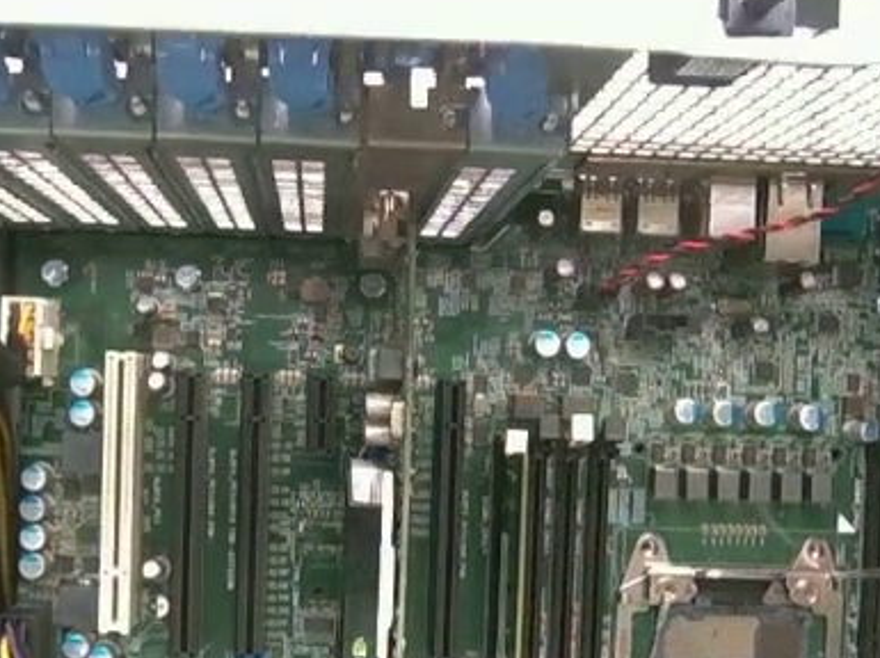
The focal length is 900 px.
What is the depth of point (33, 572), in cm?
27.5
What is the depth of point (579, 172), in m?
0.27
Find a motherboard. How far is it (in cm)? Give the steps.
Location: (314, 460)
Edges: (18, 513), (864, 508)
Size in the image = √((864 - 18)² + (513 - 508)²) = 846 px
True size ≈ 27.1 cm
Depth = focal length · true size / size in the image = 900 · 27.1 / 846 = 28.8 cm
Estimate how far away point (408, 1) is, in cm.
13.7
